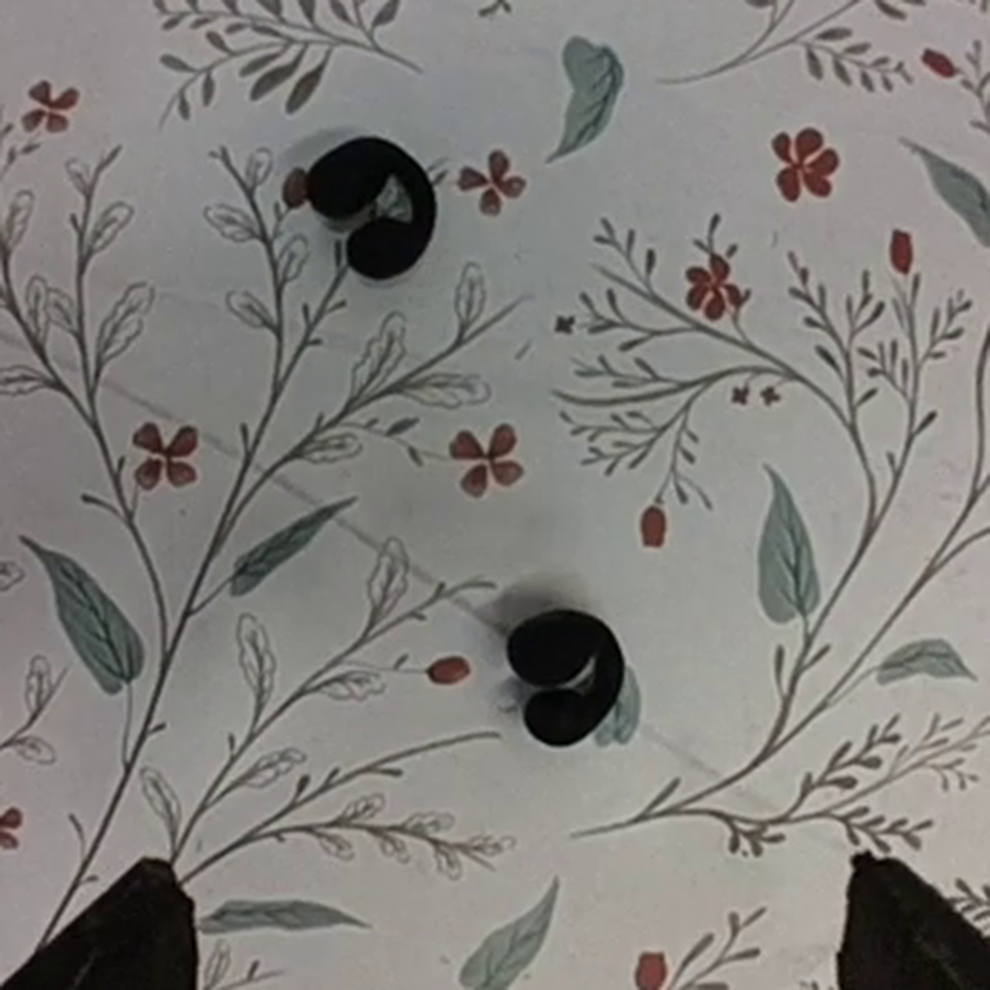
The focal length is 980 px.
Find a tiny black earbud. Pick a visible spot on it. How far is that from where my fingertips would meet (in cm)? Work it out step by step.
Where the fingertips would meet: pixel (518, 914), depth ≈ 9.4 cm
Tiny black earbud: pixel (366, 185), depth ≈ 18.0 cm
Ahead = object depth − fingertip depth = 18.0 − 9.4 = 8.6 cm
Right of the fingertips ≈ -2.8 cm
Down from the fingertips ≈ -9.6 cm
Total distance = √(ahead² + right² + down²) = √(8.6² + (-2.8)² + (-9.6)²) = 13.2 cm
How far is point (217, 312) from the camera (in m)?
0.182
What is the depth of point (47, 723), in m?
0.175
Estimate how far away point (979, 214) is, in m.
0.207
